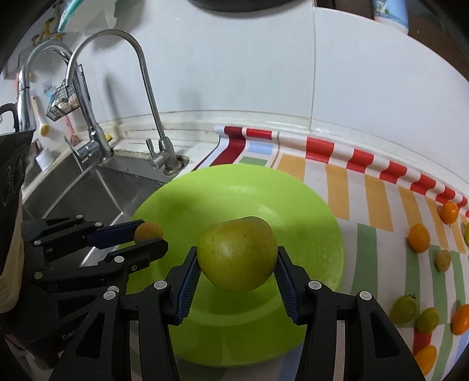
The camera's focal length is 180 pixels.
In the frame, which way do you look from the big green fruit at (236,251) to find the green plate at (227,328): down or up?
Down.
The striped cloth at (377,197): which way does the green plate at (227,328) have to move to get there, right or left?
Right.
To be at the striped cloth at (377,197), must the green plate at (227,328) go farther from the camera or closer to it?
Farther.
